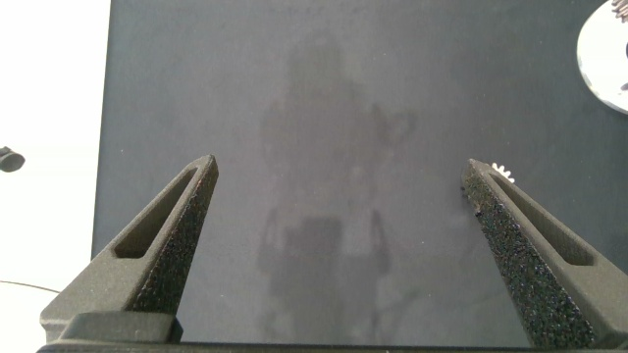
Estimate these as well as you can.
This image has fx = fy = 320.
Compute the depth of pixel (281, 93) in camera coordinates.
about 0.354m

How far is pixel (10, 188) from pixel (553, 337)?
about 0.482m

Give the 3D distance separating pixel (202, 318) and pixel (245, 252).
about 0.081m

Would you say pixel (495, 226) or pixel (599, 98) is farther from the camera?
pixel (599, 98)

How much distance separates the camera from pixel (10, 188)?
about 0.351m

What's the z-distance of pixel (202, 318) from the camera?
about 0.331m

